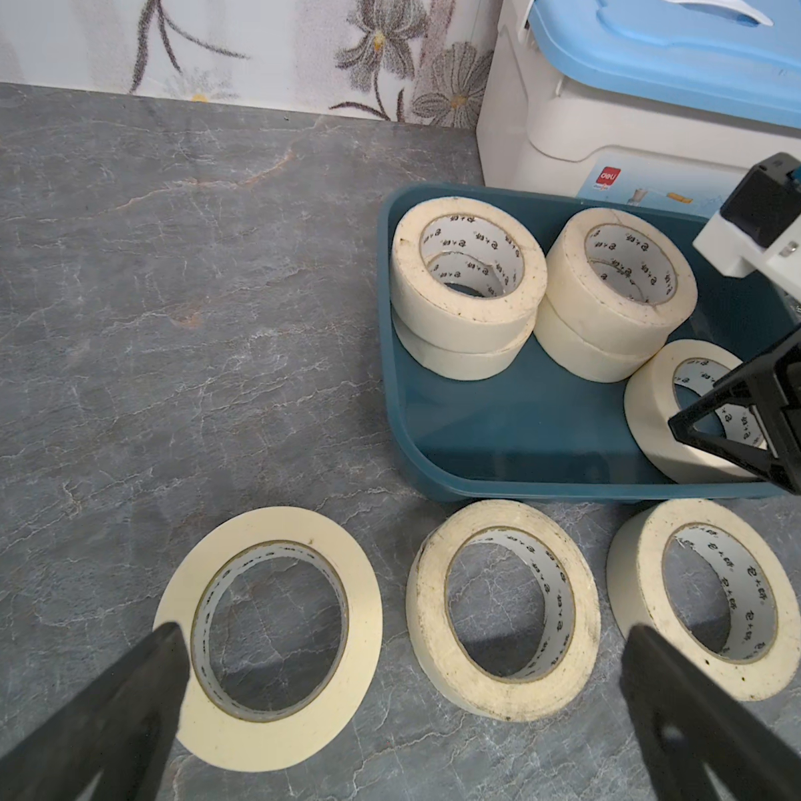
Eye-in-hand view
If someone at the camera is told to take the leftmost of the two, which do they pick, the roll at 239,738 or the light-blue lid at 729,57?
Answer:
the roll
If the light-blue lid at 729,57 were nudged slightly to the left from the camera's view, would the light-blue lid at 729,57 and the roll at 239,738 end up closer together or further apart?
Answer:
closer together
